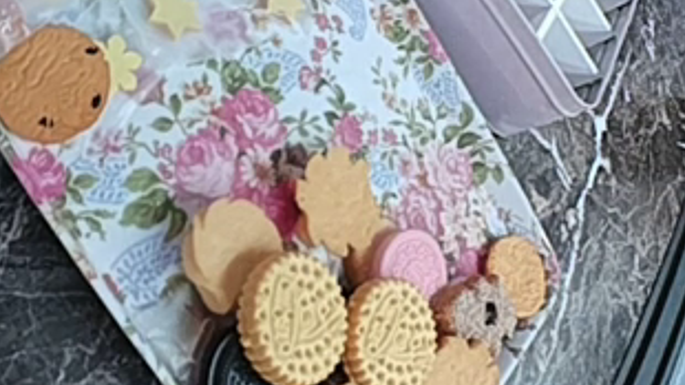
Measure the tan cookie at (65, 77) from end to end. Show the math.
Actual size ≈ 4.2 cm
Opposite edges: (5, 123), (103, 50)
Apparent size = √((103 - 5)² + (123 - 50)²) = 122 px
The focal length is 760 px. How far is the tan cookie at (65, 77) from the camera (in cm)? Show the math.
Distance = focal length · actual size / apparent size = 760 · 4.2 / 122 = 26.2 cm
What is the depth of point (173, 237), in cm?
27.1
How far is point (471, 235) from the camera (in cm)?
36.1
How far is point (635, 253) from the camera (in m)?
0.456
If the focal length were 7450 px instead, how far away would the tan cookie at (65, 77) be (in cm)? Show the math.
Distance = focal length · actual size / apparent size = 7450 · 4.2 / 122 = 256.5 cm
